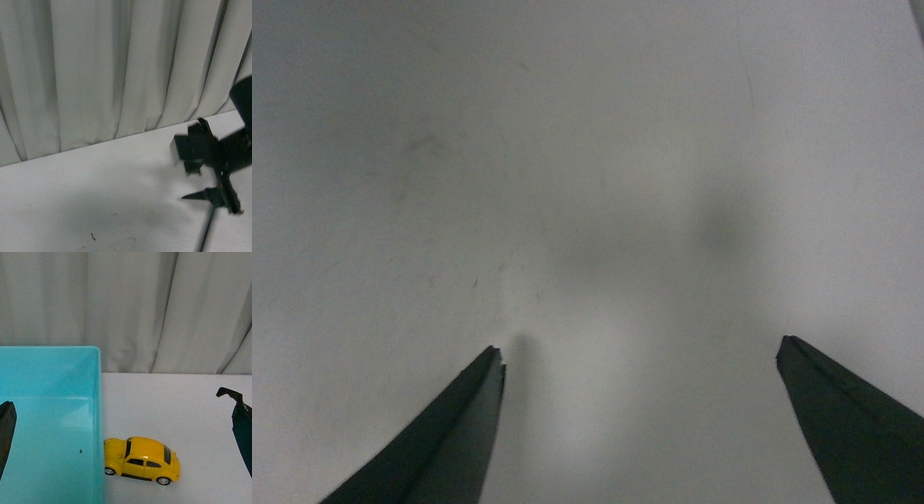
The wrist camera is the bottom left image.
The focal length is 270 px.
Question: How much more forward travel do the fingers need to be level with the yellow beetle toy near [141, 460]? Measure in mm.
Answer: around 140 millimeters

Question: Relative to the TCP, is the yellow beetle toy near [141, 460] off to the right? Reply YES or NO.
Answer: YES

